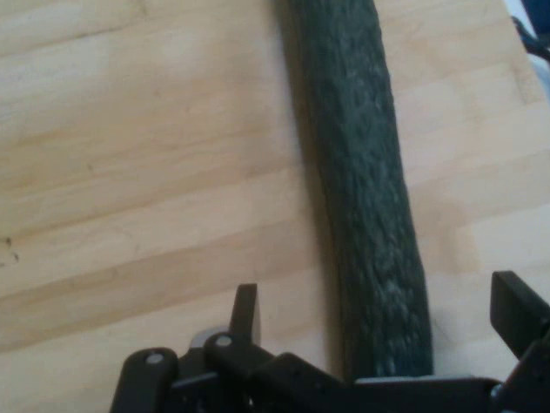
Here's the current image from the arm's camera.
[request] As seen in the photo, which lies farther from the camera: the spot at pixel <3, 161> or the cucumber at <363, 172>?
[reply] My answer is the spot at pixel <3, 161>.
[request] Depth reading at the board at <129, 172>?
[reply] About 9.7in.
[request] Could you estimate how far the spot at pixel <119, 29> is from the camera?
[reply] 10.3in or so.
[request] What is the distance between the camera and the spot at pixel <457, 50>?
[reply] The depth is 10.2in.
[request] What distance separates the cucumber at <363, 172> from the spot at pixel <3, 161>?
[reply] Looks like 6.5in.
